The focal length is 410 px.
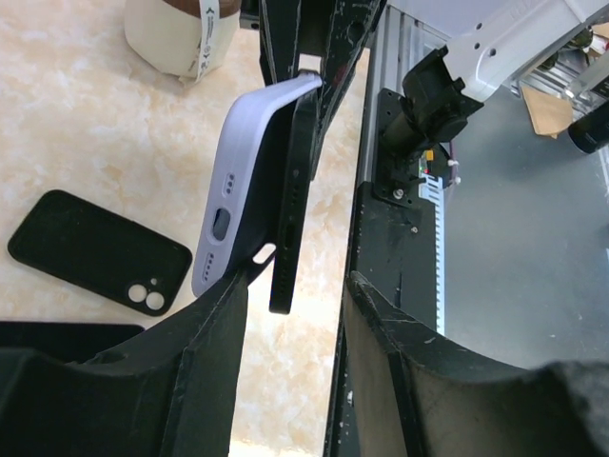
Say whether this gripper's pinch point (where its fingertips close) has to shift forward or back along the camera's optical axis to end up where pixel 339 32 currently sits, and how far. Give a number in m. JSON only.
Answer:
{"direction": "forward", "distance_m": 0.040}

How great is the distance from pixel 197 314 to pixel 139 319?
0.311 meters

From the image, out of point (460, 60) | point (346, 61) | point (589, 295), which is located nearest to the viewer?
point (346, 61)

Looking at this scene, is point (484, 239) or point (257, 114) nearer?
point (257, 114)

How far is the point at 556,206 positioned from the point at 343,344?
48.2cm

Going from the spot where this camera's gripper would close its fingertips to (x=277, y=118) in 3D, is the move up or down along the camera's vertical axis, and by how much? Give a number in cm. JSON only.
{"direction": "up", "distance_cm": 5.3}

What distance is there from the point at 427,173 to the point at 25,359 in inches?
24.21

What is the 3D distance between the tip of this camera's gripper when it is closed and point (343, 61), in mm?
113

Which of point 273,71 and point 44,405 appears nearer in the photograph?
point 44,405

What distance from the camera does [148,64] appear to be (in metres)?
0.489

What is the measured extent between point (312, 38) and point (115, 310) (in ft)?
0.960

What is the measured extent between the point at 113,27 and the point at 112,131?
0.500 feet

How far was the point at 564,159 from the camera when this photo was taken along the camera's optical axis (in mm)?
766

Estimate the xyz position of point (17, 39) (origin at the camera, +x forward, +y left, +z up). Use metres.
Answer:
(0.433, 0.313, 0.206)

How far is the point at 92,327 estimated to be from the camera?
0.350m

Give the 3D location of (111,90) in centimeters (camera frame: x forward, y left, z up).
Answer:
(45.5, 21.8, 15.5)

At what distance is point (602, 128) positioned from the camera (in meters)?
0.756

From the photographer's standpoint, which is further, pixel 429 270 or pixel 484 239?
pixel 484 239

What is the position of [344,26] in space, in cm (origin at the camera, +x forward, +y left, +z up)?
(18.7, -1.8, 9.2)

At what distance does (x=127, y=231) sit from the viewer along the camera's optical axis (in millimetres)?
396

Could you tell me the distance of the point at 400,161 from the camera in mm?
573

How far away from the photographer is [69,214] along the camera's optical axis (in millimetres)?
382

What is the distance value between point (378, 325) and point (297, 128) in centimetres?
6.2

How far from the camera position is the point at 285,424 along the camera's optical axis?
0.394m

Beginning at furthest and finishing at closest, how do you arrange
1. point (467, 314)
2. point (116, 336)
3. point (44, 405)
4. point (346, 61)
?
point (467, 314) > point (116, 336) > point (346, 61) > point (44, 405)

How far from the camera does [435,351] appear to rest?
79 millimetres

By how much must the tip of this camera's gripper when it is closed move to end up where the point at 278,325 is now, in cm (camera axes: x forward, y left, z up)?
(28.0, 2.3, -8.2)
